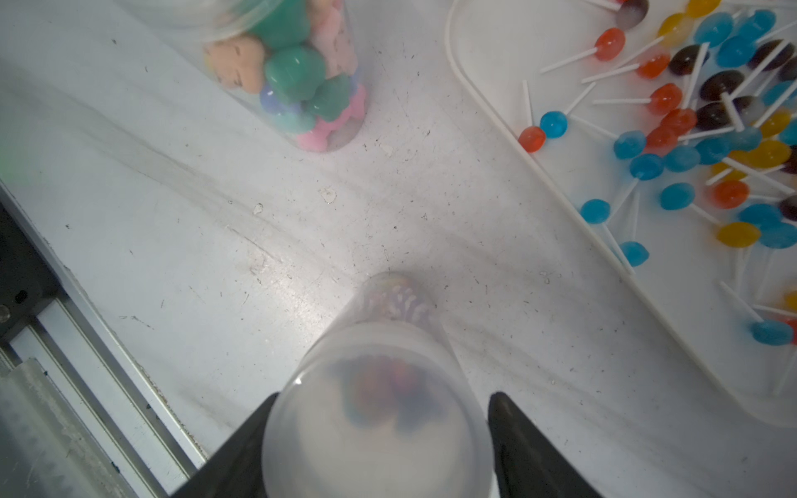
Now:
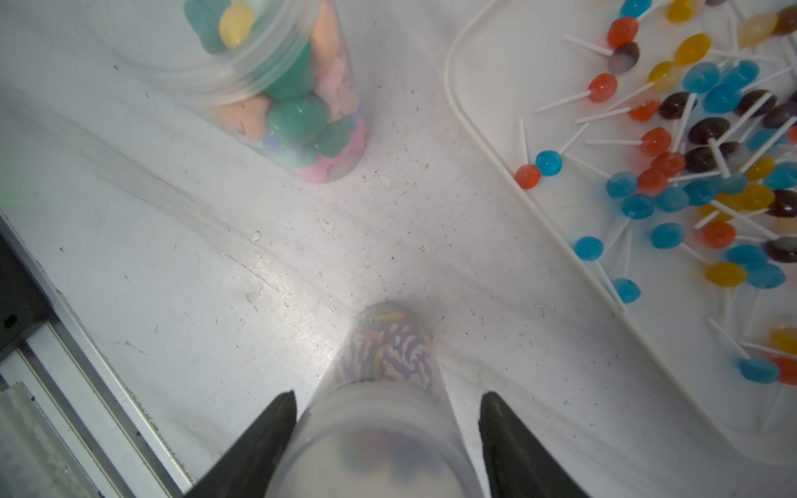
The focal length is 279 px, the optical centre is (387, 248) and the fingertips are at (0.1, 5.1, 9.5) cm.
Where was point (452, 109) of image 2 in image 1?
[454, 71]
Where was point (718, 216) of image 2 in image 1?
[730, 174]
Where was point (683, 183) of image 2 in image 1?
[694, 141]
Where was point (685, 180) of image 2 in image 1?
[696, 138]
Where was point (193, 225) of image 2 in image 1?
[195, 199]
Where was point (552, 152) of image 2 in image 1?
[558, 112]
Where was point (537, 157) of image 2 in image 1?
[542, 118]
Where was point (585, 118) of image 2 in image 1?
[591, 78]
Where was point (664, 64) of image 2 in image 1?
[675, 16]
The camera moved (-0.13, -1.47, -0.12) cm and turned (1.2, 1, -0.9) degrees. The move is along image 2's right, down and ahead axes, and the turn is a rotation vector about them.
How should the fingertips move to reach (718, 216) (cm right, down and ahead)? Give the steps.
Same point in image 1: (730, 174)
Lens distortion: small, but non-square pixels can throw off triangulation
Depth ≈ 16.2 cm
Right of the camera = (x − centre x) × depth / focal length = (718 − 387) × 16.2 / 279 = 19.2 cm
Down from the camera = (y − centre y) × depth / focal length = (216 − 248) × 16.2 / 279 = -1.9 cm
From the fingertips = (right, down, depth) − fingertips = (19.2, -1.9, 16.2) − (0.1, 5.1, 9.5) = (19.1, -7.0, 6.7) cm
Between the fingers? no
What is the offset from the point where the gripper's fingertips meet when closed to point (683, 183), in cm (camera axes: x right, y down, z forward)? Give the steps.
Same point in image 1: (694, 141)
Lens distortion: small, but non-square pixels can throw off triangulation
Depth ≈ 16.4 cm
Right of the camera ≈ 17.4 cm
Down from the camera ≈ -3.6 cm
From the fingertips = (right, down, depth) − fingertips = (17.4, -3.6, 16.4) − (0.1, 5.1, 9.5) = (17.3, -8.7, 6.9) cm
Between the fingers? no
